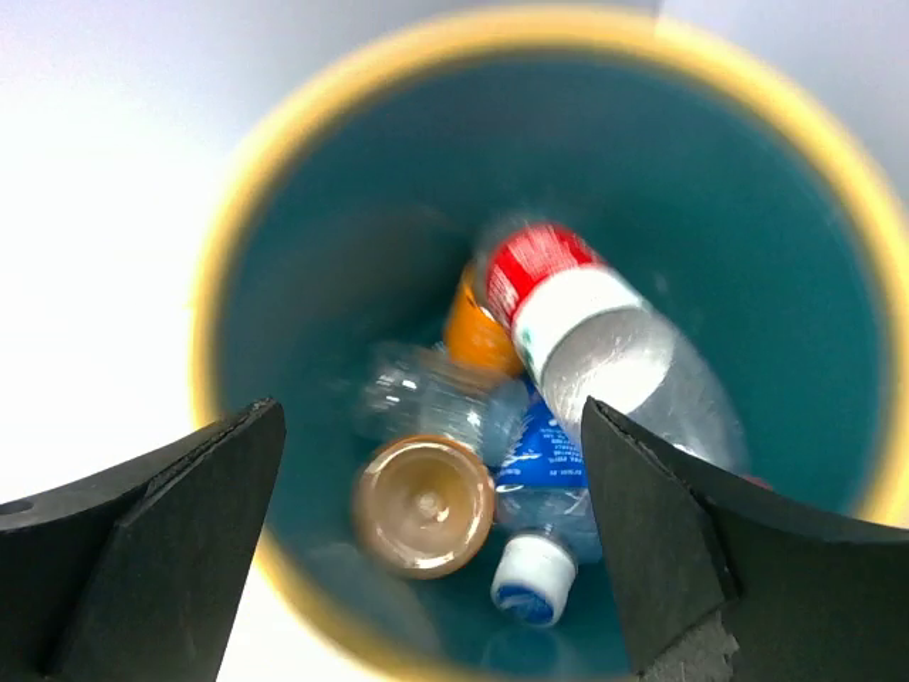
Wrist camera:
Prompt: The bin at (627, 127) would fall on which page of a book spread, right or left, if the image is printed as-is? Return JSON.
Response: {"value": "right"}

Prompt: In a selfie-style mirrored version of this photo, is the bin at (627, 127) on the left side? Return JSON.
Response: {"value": "yes"}

